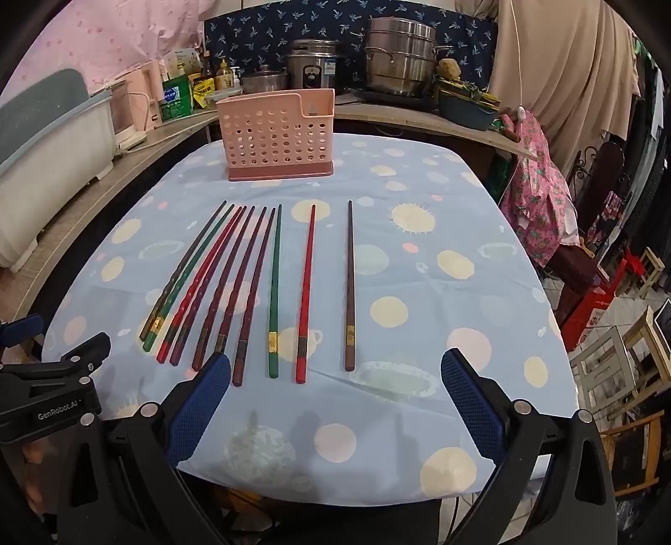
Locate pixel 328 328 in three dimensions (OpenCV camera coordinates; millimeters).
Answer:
(-7, 41, 225)

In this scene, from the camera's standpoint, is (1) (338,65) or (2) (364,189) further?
(1) (338,65)

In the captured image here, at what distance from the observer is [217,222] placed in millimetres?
327

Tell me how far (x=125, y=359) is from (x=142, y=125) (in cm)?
77.5

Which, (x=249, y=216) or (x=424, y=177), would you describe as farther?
(x=424, y=177)

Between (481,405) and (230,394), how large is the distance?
18.0 centimetres

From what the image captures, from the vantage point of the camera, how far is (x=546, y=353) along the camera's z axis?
7.87 inches

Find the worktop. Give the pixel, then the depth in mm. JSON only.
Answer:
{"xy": [420, 268], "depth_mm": 273}

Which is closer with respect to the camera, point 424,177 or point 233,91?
point 424,177

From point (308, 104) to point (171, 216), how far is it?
29.1 centimetres

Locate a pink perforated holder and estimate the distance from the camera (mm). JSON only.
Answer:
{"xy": [279, 136], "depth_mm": 354}

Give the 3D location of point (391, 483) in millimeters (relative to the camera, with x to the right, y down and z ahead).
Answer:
(38, 142, 139)

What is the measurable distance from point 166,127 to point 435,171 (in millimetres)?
764

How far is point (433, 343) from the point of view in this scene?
0.704ft

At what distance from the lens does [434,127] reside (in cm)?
64.1

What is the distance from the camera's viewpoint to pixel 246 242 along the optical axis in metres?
0.297

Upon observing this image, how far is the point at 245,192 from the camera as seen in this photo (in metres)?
0.374

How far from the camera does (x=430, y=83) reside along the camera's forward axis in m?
0.723

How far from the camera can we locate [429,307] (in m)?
0.240
